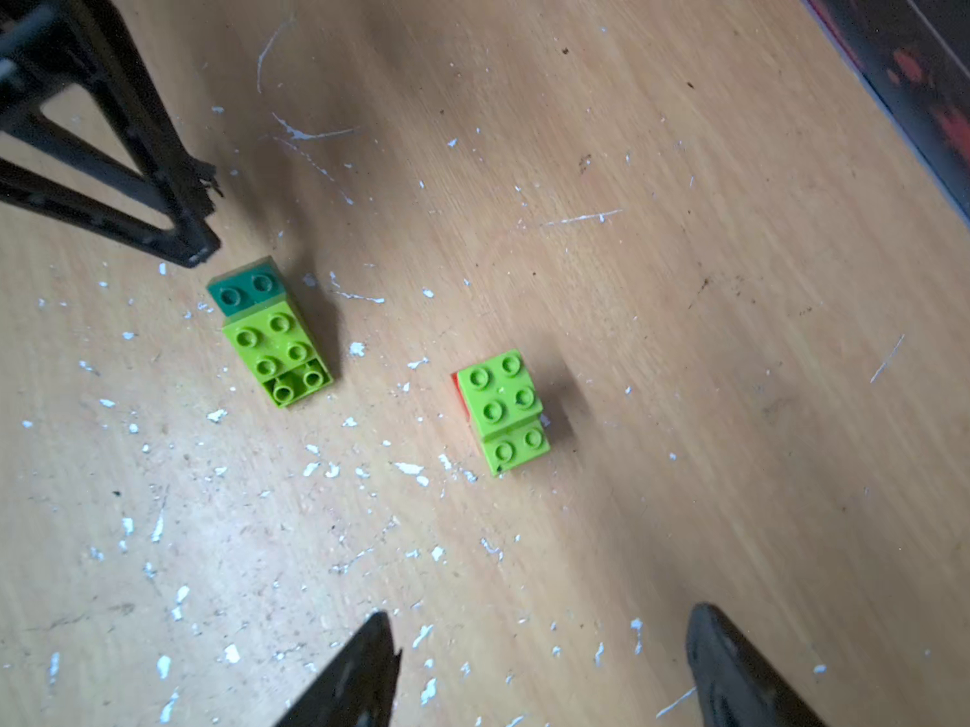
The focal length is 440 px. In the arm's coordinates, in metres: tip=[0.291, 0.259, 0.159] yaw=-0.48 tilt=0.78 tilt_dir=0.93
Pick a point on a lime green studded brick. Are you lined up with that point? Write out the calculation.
Lime green studded brick: at (494, 384)
Where the gripper would land if lowered straight down: (492, 571)
Offset right in the image: about -0.005 m
Offset up in the image: about 0.082 m
Image right, in the arm's axes = (cos(yaw), sin(yaw)) = (cos(-0.48), sin(-0.48)) = (0.887, -0.462)
Image up, in the arm's axes = (-sin(yaw), cos(yaw)) = (0.462, 0.887)
Move = offset right * image right + offset up * image up = -0.005 * (0.887, -0.462) + 0.082 * (0.462, 0.887) = (0.033, 0.075) m
New position = tip + move = (0.291, 0.259) + (0.033, 0.075) = (0.324, 0.334) m
Distance to move = sqrt(0.033^2 + 0.075^2) = 0.082 m
Lined up (within 0.02 m)? 0.082 >= 0.02, so no
